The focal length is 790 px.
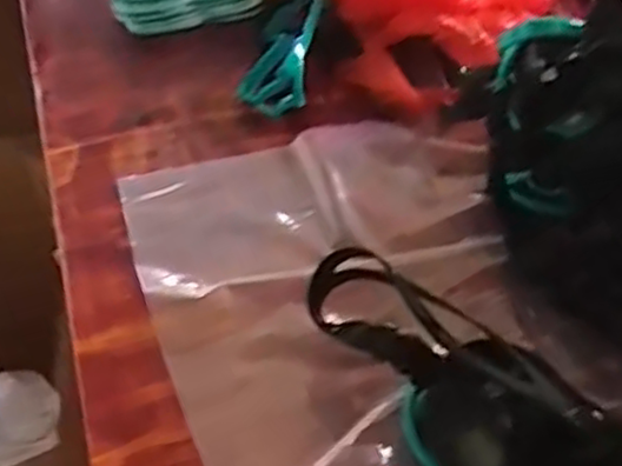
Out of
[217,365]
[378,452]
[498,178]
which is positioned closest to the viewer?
[378,452]

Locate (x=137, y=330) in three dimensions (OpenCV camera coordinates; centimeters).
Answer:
(-12.4, 6.9, 56.9)

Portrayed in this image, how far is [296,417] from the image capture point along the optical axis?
0.534 m

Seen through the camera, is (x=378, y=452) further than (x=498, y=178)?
No

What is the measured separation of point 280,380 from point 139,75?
0.369 metres

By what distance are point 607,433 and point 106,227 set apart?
1.306 ft

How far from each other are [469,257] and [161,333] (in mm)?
237

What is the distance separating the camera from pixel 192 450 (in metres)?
0.510

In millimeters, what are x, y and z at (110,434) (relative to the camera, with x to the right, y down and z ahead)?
(-130, 130, 517)

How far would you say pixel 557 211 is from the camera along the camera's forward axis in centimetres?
60.7

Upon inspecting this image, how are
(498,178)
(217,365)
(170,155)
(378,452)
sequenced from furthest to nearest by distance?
(170,155)
(498,178)
(217,365)
(378,452)

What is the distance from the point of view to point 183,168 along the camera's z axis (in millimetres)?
683

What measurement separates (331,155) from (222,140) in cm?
10.2

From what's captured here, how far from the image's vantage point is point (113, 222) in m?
0.646

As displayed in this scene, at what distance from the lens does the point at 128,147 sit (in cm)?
70.5

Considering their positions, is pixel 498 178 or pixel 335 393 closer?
pixel 335 393

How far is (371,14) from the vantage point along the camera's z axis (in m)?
0.739

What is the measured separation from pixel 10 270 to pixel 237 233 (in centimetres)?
51.9

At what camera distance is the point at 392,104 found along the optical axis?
72.9cm

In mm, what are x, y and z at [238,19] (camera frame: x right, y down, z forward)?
(-79, -232, 846)

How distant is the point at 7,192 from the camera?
940 mm

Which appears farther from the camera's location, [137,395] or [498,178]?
[498,178]

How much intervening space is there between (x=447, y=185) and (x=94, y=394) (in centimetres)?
33.2
